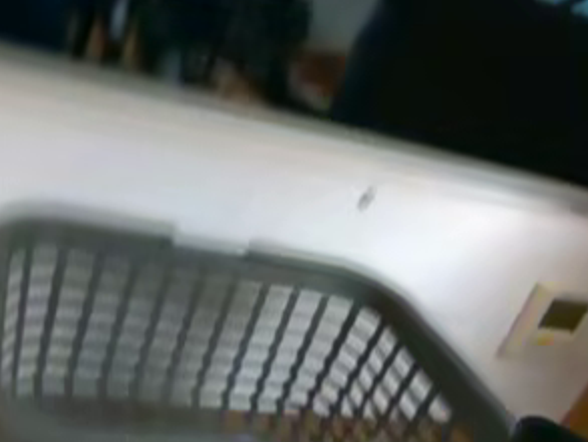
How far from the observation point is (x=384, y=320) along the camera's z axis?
28.89 inches

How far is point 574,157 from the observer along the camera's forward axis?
989 millimetres

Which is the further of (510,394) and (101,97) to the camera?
(510,394)

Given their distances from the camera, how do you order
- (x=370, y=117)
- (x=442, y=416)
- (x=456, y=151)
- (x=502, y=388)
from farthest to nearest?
(x=502, y=388)
(x=456, y=151)
(x=370, y=117)
(x=442, y=416)

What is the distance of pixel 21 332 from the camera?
61.3 centimetres

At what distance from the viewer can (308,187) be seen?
790 mm

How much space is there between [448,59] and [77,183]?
479mm

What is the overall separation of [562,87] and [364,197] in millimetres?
323

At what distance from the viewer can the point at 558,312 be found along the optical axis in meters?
1.060

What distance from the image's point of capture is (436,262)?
0.919m

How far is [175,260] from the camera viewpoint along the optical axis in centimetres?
65.7

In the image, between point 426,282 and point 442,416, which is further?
point 426,282

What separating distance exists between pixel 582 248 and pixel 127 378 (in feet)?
2.252

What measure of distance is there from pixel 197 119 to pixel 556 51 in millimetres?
495

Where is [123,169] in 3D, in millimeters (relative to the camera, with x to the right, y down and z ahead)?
(-185, -55, 687)

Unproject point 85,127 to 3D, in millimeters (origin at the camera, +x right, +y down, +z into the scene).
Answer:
(-216, -97, 652)

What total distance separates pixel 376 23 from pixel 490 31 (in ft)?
0.525

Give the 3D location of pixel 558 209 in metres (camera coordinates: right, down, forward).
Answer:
(0.358, -0.015, 0.967)

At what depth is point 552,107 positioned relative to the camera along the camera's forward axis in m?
0.938

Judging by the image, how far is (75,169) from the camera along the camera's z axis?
665mm

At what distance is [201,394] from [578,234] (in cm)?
59.5

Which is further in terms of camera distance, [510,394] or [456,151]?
[510,394]

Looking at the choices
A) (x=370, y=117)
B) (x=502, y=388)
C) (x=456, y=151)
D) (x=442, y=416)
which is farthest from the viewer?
(x=502, y=388)
